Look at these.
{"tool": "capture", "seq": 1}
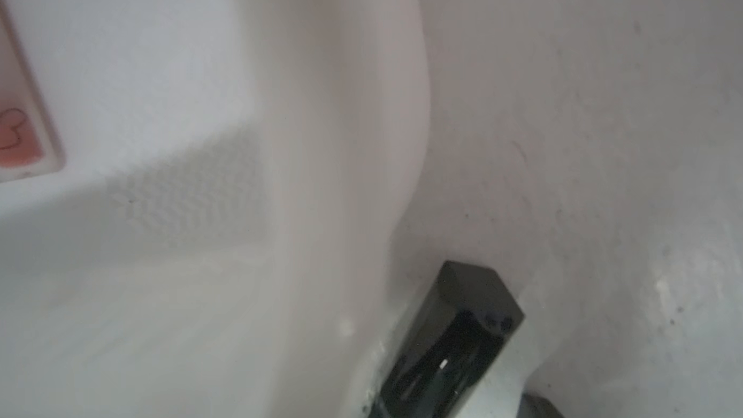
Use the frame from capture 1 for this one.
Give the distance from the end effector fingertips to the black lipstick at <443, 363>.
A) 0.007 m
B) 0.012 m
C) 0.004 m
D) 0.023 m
D)
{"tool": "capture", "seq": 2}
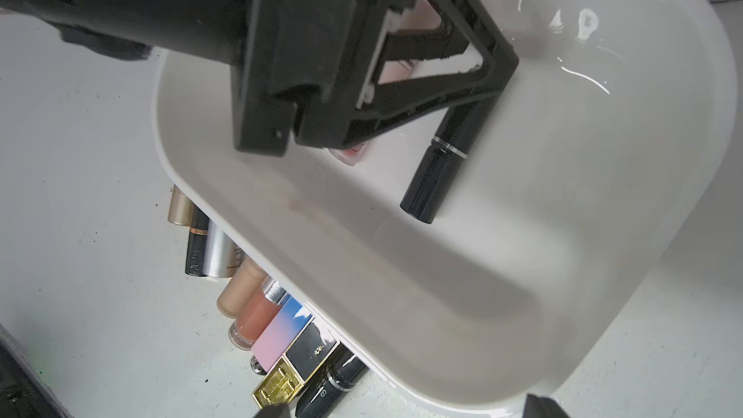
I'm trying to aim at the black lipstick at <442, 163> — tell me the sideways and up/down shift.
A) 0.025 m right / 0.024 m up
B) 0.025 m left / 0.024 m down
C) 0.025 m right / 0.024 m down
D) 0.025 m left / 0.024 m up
A)
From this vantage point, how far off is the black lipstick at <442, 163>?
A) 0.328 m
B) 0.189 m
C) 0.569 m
B)
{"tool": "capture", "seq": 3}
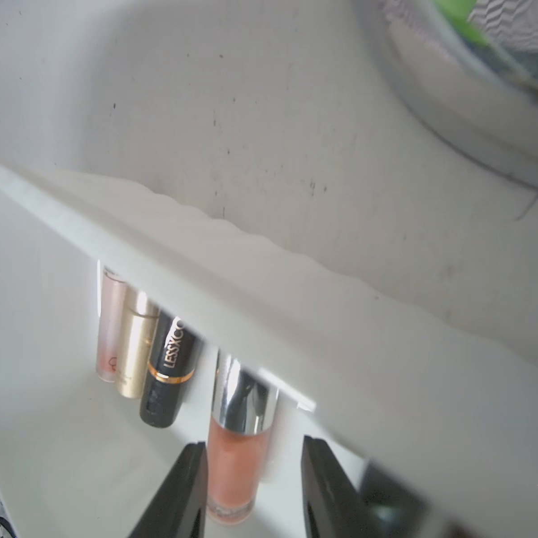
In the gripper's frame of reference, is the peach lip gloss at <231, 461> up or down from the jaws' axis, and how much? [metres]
0.015 m down
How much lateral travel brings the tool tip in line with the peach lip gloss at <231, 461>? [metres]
0.006 m left
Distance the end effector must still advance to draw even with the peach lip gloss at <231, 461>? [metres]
0.008 m
